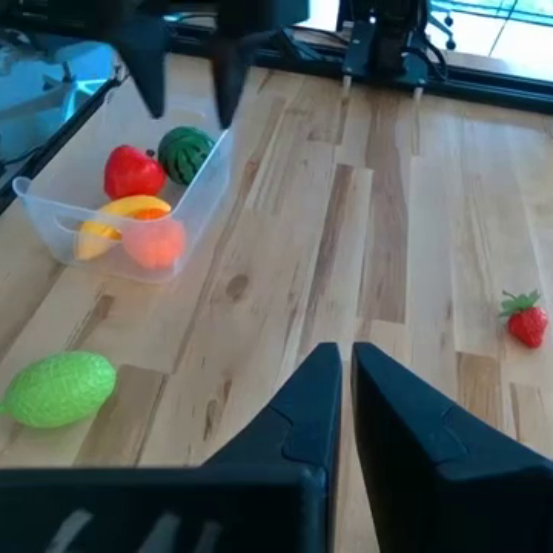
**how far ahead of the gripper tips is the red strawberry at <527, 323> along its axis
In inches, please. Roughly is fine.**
12 inches along the approach axis.

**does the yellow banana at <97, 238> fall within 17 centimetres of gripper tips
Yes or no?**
no

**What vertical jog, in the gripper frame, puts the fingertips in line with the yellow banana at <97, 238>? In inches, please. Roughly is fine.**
In gripper coordinates, the vertical correction needed to align with the yellow banana at <97, 238> is 2 inches down.

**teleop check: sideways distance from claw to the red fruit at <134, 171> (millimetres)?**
Estimate: 167 millimetres to the left.

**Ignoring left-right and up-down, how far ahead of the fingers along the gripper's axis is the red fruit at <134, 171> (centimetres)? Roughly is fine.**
Around 38 centimetres forward.

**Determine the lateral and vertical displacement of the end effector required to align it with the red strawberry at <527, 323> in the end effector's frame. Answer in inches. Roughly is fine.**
It's 7 inches to the right and 5 inches down.

